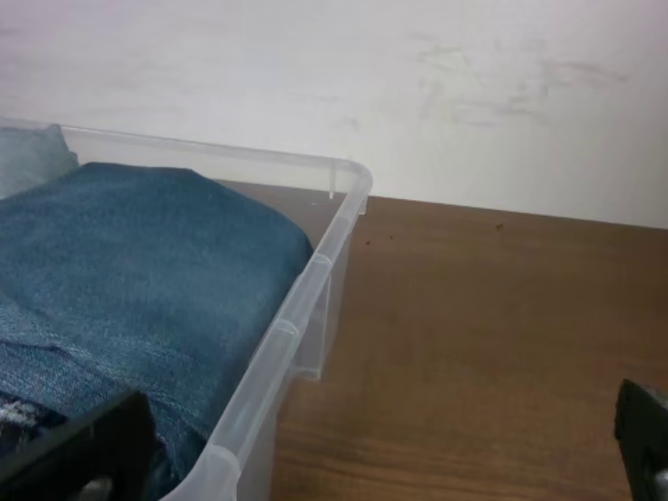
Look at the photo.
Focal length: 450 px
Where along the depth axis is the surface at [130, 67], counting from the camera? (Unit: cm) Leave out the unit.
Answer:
60.2
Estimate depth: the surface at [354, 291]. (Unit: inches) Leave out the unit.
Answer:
17.0
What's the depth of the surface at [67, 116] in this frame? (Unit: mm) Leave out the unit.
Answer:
653
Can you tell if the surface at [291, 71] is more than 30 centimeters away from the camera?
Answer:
Yes.
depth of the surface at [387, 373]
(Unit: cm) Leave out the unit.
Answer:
33.9
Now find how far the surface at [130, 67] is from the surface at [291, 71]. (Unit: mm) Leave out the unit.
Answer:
214
